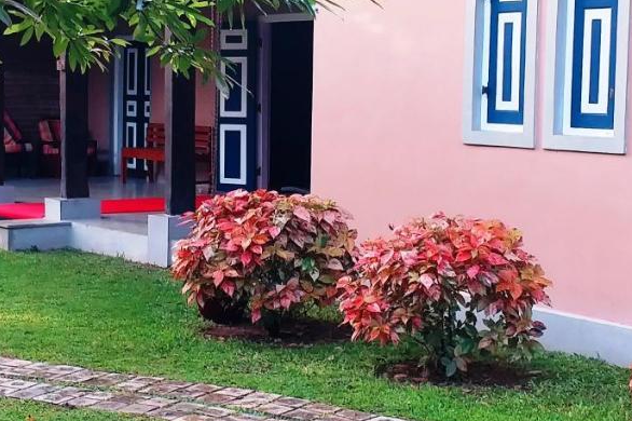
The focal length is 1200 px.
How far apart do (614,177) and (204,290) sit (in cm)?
281

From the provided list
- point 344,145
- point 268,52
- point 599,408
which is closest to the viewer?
point 599,408

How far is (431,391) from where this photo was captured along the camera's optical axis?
6.61 meters

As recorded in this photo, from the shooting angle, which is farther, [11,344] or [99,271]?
[99,271]

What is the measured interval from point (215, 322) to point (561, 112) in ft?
9.26

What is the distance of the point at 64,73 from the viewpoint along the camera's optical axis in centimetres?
1310

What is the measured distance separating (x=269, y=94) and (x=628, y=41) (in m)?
7.76

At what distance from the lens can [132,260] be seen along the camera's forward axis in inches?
459

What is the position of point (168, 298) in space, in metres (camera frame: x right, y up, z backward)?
(-1.15, -0.68, -9.51)

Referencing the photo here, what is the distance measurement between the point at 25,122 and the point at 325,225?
12.4 m

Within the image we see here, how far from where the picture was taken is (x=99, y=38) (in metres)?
3.98

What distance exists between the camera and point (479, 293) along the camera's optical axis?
6.65m

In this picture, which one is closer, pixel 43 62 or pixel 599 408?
pixel 599 408

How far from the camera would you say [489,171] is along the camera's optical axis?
819cm

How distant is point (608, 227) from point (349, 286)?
168 centimetres

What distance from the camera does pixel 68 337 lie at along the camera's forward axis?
800cm

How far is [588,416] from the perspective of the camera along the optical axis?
6.08 m

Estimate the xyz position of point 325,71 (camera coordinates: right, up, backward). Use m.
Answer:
(0.08, 1.13, -9.71)

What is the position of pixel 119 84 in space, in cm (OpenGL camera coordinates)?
(-298, 192, -1834)

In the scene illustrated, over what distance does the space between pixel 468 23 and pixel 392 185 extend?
1453mm

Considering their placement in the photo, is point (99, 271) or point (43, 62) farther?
point (43, 62)

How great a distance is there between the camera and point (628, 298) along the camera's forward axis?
7294 millimetres

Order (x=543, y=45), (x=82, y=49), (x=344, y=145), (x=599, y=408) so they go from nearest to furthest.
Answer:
(x=82, y=49) → (x=599, y=408) → (x=543, y=45) → (x=344, y=145)
